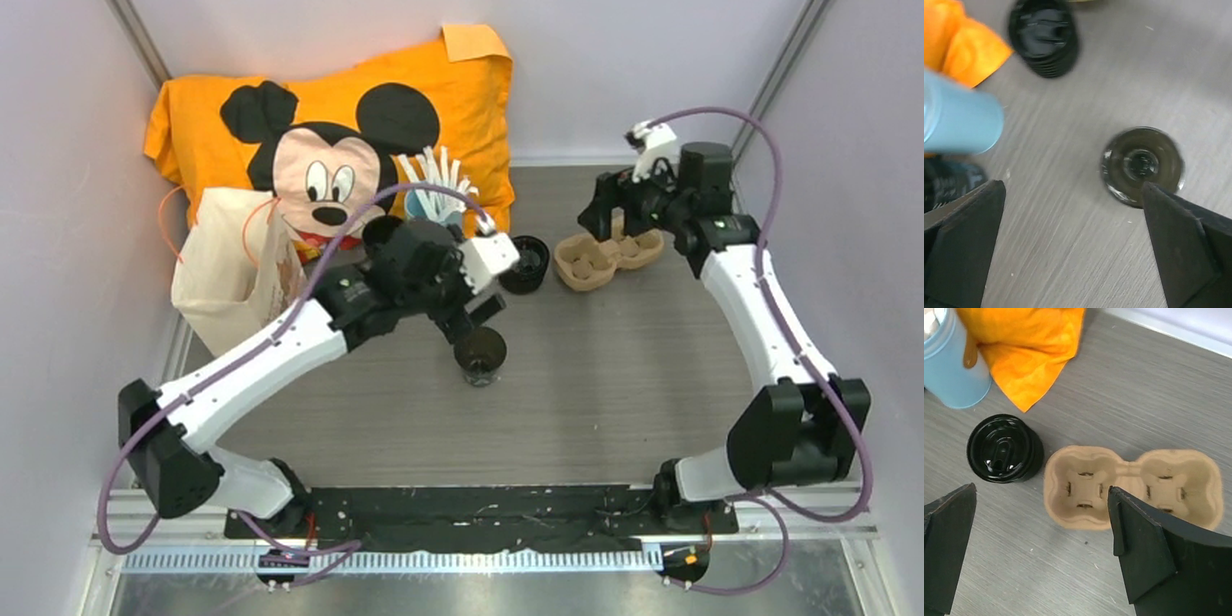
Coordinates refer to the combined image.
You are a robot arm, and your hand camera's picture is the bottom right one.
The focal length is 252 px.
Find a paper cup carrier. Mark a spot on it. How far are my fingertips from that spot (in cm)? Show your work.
Where the fingertips would meet: at (1040, 492), depth ≈ 14.9 cm
Paper cup carrier: at (1134, 484), depth ≈ 31.0 cm
Forward = object depth - fingertip depth = 31.0 - 14.9 = 16.1 cm
Right of the fingertips ≈ 11.3 cm
Down from the fingertips ≈ 1.0 cm
Straight-line distance = sqrt(forward^2 + right^2 + down^2) = sqrt(16.1^2 + 11.3^2 + 1.0^2) = 19.7 cm
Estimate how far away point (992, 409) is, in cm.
43.2
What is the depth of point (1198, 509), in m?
0.309
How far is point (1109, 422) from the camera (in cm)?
39.9
